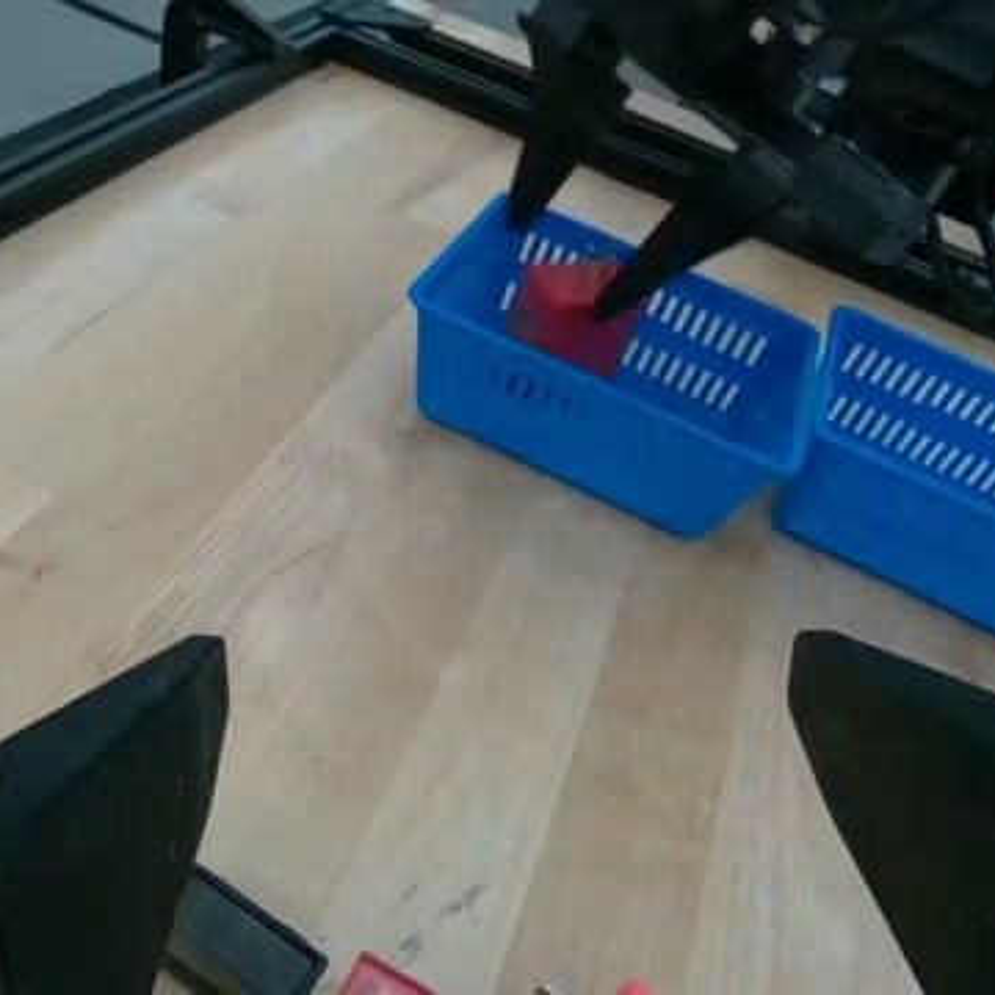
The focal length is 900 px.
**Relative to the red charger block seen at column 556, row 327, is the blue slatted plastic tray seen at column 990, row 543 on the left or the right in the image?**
right

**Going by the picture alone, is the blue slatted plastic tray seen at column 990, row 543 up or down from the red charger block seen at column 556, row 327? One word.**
down

